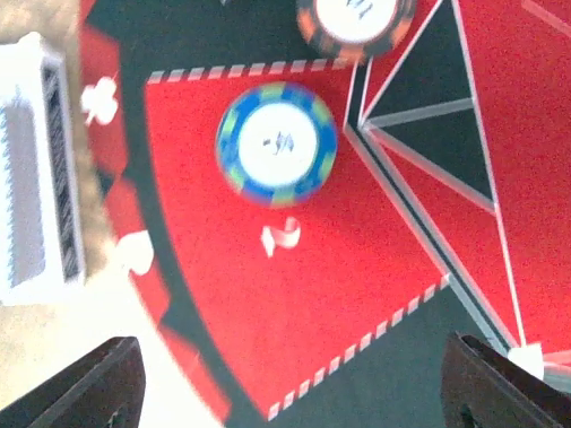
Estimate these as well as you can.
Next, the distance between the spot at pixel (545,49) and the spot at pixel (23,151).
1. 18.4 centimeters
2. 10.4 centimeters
1
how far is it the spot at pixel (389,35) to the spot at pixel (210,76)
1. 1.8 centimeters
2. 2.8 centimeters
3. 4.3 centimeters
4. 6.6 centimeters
4
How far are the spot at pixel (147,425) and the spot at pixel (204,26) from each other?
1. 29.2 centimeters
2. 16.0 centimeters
2
